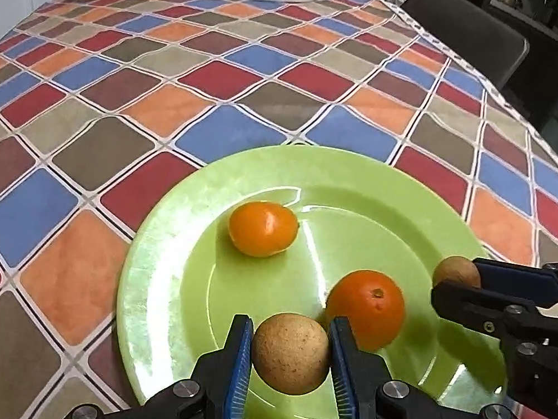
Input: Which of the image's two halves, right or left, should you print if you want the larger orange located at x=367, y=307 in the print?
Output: right
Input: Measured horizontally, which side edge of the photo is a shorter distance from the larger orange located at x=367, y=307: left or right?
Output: right
